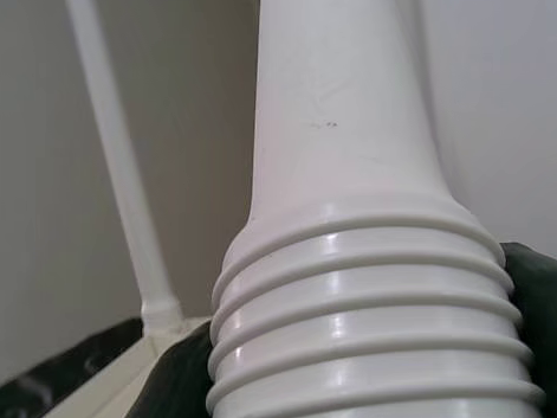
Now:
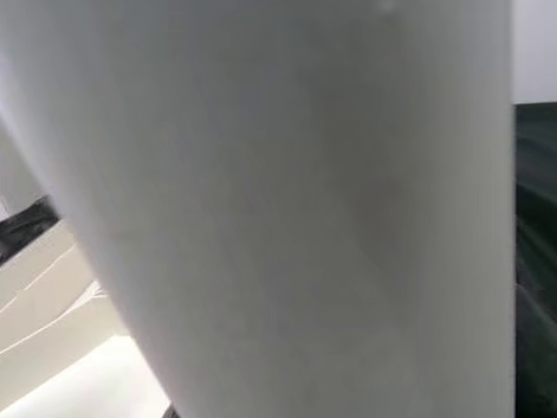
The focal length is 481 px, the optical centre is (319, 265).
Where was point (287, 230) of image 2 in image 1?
out of view
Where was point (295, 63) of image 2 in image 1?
out of view
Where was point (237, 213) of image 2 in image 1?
out of view
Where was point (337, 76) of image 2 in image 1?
out of view
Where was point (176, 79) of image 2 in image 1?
out of view
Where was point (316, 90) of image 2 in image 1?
out of view
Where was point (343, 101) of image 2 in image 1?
out of view
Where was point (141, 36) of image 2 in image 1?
out of view
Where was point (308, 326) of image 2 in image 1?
out of view
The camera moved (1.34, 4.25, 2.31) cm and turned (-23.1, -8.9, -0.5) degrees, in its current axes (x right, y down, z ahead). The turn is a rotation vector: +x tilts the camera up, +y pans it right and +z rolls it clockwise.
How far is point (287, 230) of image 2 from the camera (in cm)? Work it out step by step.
In image 1: out of view, so can't triangulate
Estimated depth ≈ 4.5 cm
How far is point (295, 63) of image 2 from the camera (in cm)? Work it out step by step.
In image 1: out of view, so can't triangulate
Estimated depth ≈ 3.9 cm
